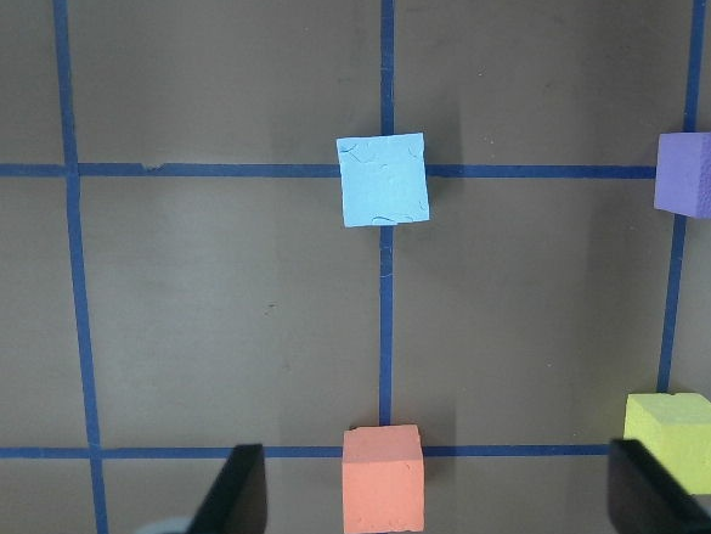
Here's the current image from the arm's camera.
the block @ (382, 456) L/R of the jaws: Left
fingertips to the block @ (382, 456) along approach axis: 255 millimeters
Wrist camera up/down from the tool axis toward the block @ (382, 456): Down
